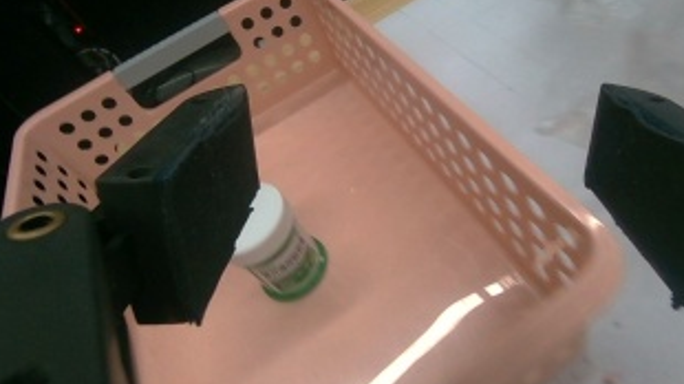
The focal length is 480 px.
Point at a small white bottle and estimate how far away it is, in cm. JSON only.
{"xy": [281, 254], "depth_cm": 22.9}
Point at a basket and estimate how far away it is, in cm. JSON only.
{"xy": [457, 301], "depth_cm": 22.6}
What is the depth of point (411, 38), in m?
0.382
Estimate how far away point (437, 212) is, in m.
0.262
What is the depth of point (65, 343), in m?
0.050
